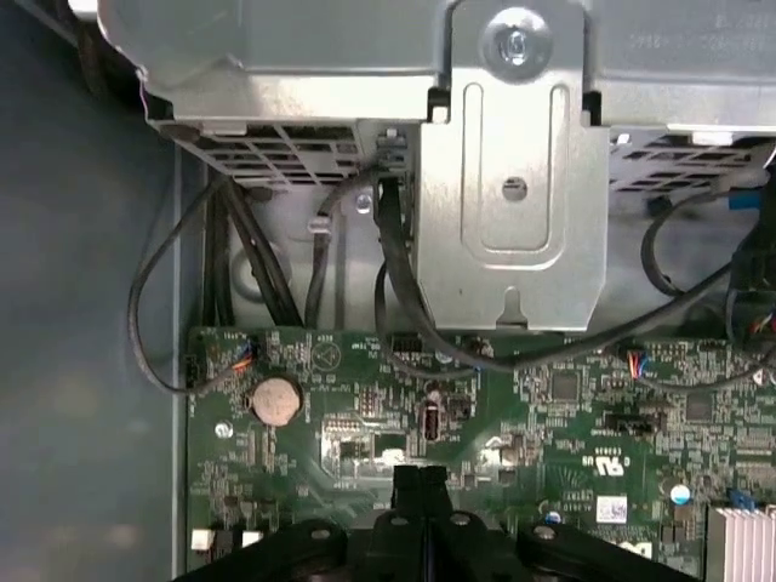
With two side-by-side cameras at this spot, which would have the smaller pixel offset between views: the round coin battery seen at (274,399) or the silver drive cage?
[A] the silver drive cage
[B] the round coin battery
B
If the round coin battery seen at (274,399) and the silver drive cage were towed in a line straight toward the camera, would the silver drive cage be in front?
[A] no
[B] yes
B
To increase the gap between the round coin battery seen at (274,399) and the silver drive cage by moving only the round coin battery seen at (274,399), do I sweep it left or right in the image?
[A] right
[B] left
B
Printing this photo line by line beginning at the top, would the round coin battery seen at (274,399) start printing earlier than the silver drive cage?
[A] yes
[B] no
B
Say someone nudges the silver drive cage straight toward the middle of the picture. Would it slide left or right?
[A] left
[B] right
A
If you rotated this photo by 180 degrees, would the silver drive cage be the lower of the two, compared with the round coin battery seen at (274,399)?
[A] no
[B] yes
B
